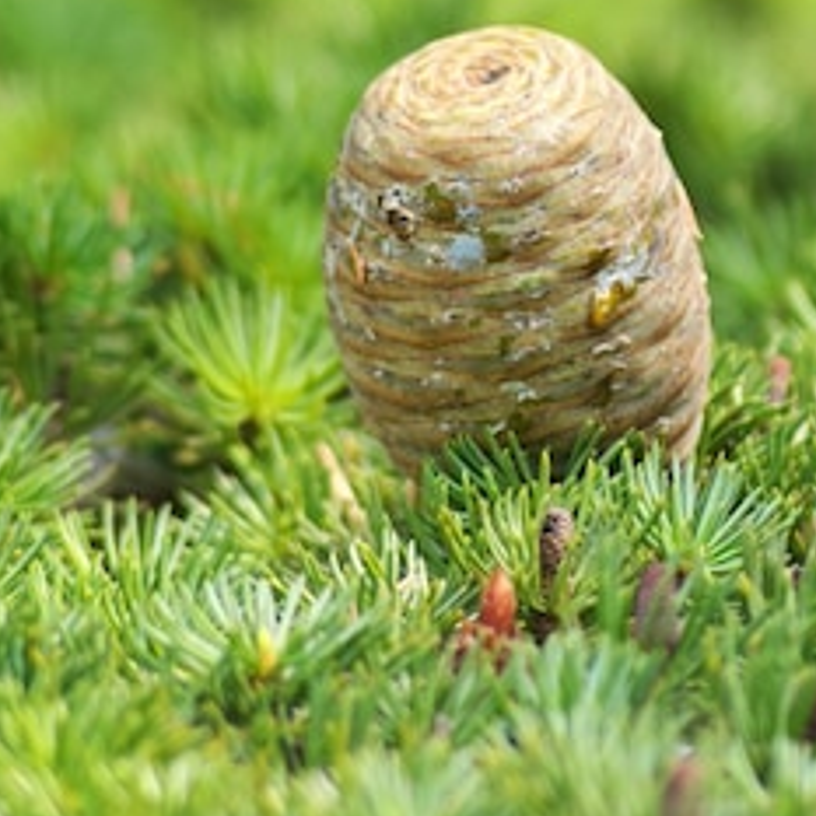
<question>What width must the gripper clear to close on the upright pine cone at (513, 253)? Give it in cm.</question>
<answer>Roughly 5.9 cm.</answer>
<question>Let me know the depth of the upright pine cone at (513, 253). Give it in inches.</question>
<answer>20.4 in, roughly.</answer>
